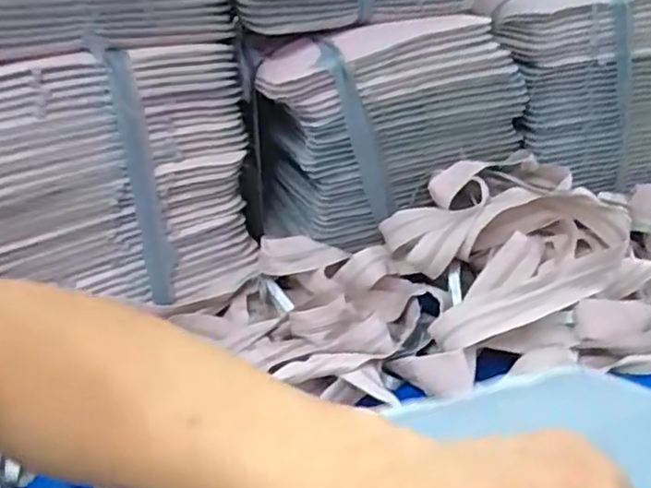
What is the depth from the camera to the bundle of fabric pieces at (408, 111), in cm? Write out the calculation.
Opposite edges: (258, 103), (527, 103)
True size parallel to the image plane ≈ 35.5 cm
Size in the image = 527 - 258 = 269 px
Focal length ≈ 660 px
Distance from the camera = focal length * true size / size in the image = 660 * 35.5 / 269 = 87.1 cm
